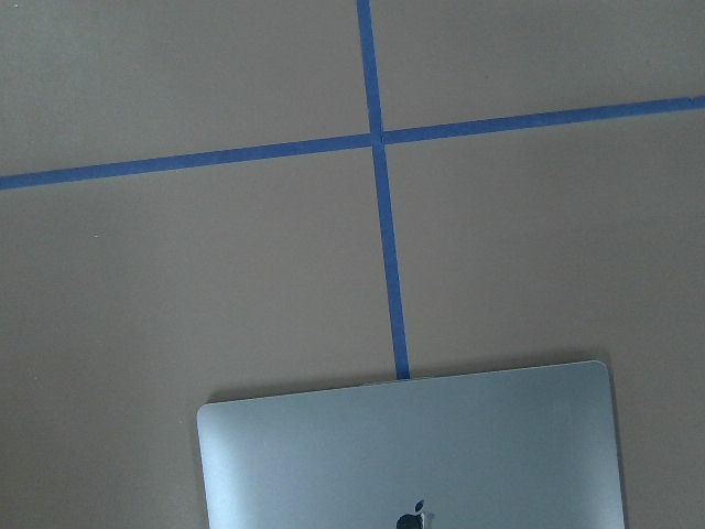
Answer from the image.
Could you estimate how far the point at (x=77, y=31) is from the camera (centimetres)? Maybe 39.2 centimetres.
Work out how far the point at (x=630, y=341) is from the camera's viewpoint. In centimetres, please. Around 38.3 centimetres.
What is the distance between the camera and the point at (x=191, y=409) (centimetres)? Around 39.4 centimetres.
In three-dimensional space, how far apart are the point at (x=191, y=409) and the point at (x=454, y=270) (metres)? Somewhere around 0.228 metres.
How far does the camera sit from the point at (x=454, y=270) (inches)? Roughly 15.2 inches from the viewpoint.
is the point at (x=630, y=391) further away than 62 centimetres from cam no
